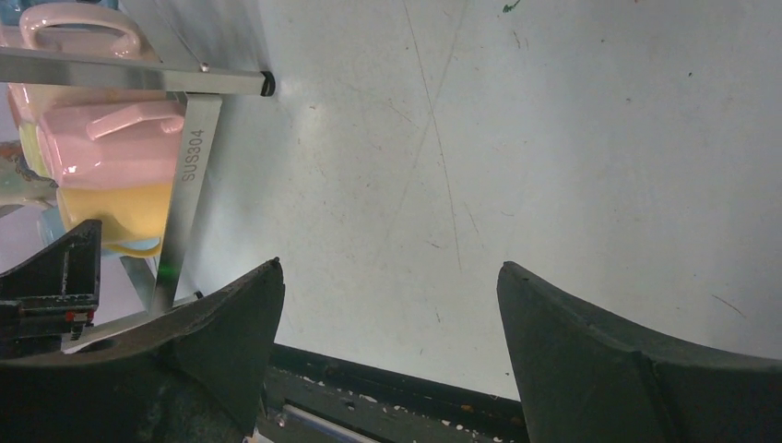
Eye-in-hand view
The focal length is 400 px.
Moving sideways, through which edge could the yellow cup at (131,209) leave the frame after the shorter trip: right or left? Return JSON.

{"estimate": "left"}

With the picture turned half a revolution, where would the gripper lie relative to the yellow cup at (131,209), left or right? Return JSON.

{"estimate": "left"}

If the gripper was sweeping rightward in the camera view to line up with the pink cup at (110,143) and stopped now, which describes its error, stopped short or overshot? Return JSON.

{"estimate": "overshot"}

